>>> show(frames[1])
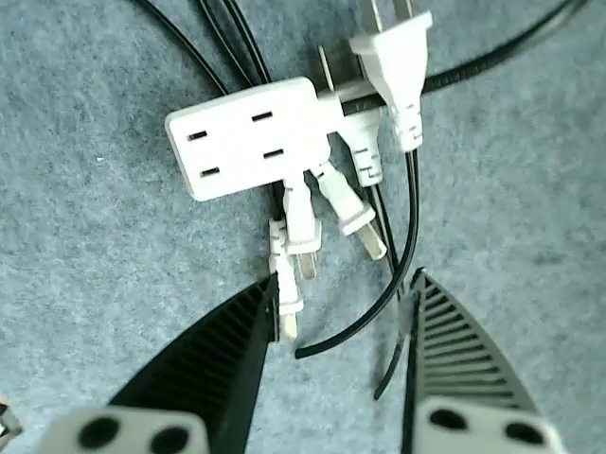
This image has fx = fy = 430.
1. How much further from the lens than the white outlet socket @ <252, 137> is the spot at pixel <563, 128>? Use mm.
27
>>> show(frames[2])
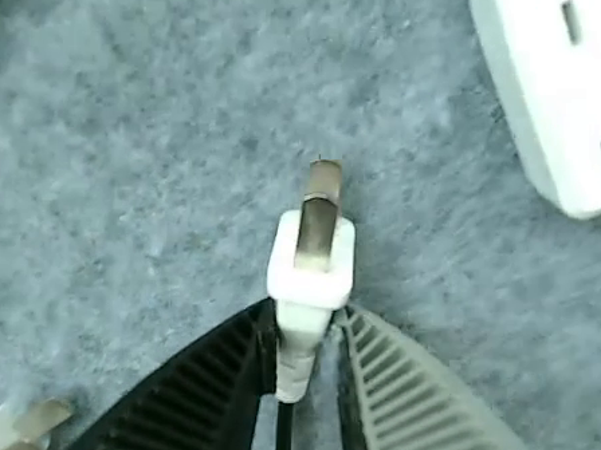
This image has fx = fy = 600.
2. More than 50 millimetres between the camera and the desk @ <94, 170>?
Yes
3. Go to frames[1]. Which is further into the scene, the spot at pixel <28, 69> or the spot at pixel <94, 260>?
spot at pixel <94, 260>
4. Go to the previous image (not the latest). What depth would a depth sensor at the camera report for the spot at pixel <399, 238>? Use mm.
187
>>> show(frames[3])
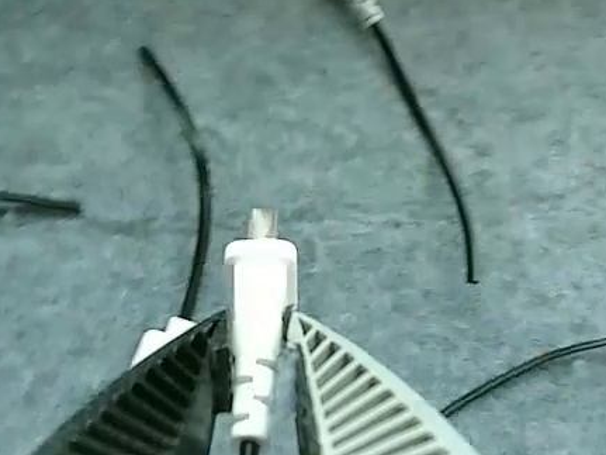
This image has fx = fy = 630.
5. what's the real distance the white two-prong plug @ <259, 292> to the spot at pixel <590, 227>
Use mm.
238
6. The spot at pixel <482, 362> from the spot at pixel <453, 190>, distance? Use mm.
80
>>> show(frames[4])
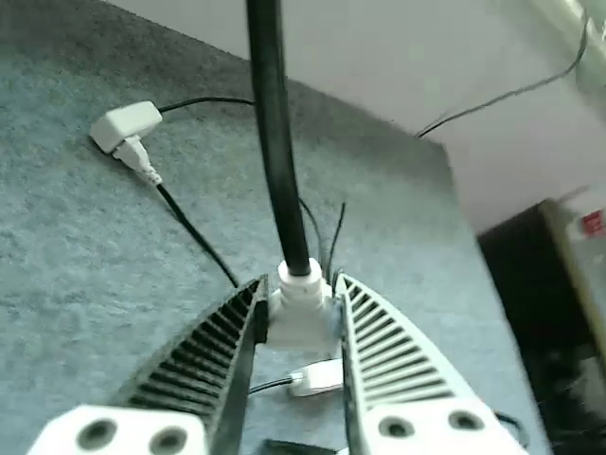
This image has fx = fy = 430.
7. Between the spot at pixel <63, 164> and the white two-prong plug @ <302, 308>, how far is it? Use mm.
258
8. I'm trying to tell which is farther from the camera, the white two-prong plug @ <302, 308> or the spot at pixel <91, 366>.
spot at pixel <91, 366>
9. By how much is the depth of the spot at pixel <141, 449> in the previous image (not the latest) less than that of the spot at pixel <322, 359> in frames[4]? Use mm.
278
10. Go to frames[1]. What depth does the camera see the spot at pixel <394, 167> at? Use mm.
172
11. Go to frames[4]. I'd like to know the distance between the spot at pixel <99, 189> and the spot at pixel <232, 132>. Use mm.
161
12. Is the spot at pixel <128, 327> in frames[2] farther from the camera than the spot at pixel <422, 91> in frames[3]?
No
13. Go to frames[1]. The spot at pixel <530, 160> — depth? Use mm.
169
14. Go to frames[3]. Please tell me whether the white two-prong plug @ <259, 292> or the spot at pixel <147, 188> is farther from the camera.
spot at pixel <147, 188>
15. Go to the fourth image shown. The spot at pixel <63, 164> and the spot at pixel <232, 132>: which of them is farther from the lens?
spot at pixel <232, 132>
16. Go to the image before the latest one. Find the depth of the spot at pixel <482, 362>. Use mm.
290
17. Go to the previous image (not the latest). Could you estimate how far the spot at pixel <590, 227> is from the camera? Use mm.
315
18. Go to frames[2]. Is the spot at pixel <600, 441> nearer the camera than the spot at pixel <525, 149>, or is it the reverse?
spot at pixel <525, 149>
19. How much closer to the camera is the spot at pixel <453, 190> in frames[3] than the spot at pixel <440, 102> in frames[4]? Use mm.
341
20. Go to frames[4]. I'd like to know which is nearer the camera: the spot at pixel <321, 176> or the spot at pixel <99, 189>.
spot at pixel <99, 189>
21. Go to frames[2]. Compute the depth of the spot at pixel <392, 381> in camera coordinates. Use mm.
101
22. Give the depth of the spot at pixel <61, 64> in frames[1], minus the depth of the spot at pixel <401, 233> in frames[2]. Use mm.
40
